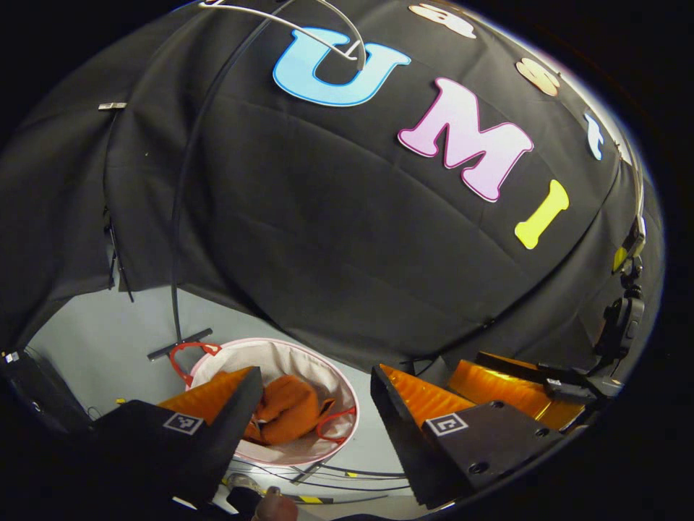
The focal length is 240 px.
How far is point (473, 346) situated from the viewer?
0.924 meters

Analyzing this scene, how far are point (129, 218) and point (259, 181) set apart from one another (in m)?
0.548

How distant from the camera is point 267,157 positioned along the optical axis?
20.42 inches

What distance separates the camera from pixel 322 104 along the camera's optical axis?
0.427 m

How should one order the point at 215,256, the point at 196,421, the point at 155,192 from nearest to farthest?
1. the point at 196,421
2. the point at 155,192
3. the point at 215,256

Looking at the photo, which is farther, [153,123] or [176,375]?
[176,375]

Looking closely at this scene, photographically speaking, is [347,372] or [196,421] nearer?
[196,421]

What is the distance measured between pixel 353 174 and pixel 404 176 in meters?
0.129

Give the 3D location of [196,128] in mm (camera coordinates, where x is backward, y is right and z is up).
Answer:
(-263, -240, 255)

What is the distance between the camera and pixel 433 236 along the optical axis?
640mm

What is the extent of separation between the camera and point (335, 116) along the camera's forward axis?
17.79 inches

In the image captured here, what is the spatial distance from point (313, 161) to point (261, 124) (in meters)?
0.180

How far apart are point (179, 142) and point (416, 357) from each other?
1414mm

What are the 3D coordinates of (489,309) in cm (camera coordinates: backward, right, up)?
(-83.3, 61.3, -22.8)

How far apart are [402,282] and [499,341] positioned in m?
0.604

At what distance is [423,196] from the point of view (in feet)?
1.878

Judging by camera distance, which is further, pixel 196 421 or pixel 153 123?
pixel 153 123

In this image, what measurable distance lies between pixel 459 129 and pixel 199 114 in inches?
22.65

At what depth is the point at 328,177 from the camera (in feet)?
1.805

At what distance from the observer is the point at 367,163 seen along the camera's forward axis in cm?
52.5

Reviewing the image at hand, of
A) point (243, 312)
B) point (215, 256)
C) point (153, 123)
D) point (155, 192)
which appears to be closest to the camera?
point (153, 123)

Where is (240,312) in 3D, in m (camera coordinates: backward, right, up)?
(-1.012, -0.513, -0.292)

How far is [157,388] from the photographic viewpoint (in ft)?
1.676
